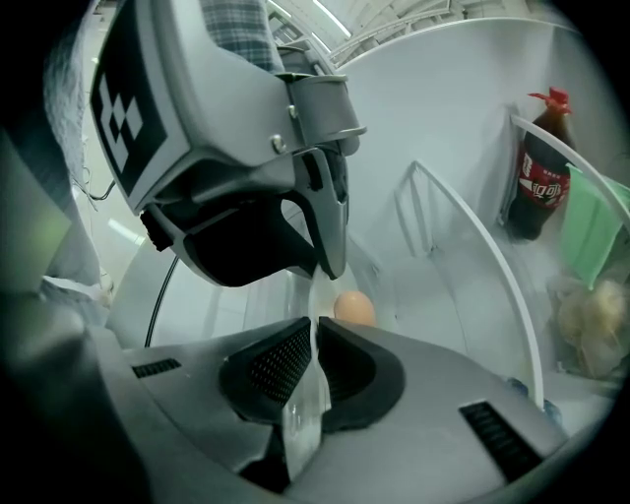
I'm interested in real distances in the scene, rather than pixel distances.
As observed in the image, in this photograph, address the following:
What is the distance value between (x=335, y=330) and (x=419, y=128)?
0.233 meters

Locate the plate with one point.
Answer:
(307, 414)

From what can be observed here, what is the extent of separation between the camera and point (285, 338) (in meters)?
0.061

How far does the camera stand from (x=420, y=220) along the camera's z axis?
0.253 metres

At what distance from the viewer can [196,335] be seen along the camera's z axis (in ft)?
0.488

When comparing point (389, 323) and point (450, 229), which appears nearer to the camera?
point (450, 229)

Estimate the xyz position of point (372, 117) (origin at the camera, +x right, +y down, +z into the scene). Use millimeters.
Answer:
(63, -150, 130)

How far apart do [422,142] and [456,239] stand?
298mm

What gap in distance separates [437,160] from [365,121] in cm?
12.3

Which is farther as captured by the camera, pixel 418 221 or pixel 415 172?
pixel 418 221

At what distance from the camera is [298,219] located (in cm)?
22.2

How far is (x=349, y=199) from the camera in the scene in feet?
0.744

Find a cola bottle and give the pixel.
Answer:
(540, 181)

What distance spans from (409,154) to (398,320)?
360 mm

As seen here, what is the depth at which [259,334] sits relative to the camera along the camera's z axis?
0.061 m

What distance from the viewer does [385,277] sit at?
1.307ft

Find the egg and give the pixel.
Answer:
[353, 307]

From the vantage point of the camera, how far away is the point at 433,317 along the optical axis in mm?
281

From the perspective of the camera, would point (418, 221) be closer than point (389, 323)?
Yes

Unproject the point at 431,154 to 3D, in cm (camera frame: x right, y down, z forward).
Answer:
(16.0, -13.4, 15.6)
